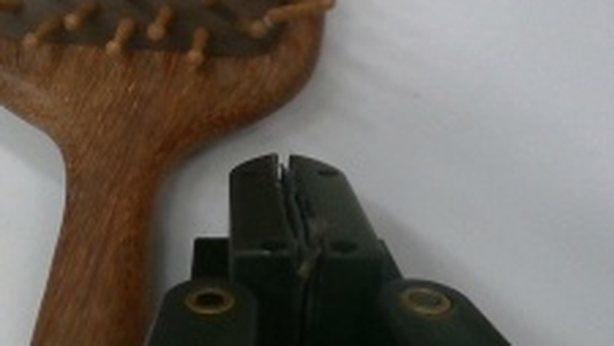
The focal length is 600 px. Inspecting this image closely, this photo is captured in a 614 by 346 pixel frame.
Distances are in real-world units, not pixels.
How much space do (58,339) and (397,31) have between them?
104 millimetres

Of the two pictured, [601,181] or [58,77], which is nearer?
[58,77]

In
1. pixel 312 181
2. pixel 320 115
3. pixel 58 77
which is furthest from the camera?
pixel 320 115

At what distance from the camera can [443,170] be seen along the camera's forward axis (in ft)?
0.455

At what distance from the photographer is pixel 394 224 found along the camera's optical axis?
133 mm

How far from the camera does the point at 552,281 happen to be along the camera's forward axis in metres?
0.135

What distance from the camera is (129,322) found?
10.4 centimetres

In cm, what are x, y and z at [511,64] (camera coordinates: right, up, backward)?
(4.9, 2.6, -15.1)

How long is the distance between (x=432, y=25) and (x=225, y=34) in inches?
2.21

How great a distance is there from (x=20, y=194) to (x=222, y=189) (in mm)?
43

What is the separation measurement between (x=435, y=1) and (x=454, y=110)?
30 mm

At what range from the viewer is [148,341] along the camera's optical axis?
0.062 m

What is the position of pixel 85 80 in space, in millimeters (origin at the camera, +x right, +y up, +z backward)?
(-44, 19, -114)

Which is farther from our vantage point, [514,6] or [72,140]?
[514,6]

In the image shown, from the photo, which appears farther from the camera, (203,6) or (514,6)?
(514,6)

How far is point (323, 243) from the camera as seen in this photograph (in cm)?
7.7

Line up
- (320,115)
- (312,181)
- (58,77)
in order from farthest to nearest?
(320,115)
(58,77)
(312,181)

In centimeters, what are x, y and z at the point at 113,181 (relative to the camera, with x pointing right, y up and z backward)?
(-3.7, -0.2, -10.9)

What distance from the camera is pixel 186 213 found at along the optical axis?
125 millimetres

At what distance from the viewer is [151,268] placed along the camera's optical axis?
11.2 centimetres

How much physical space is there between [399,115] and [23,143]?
8.5cm

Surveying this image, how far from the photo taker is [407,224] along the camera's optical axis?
0.133m
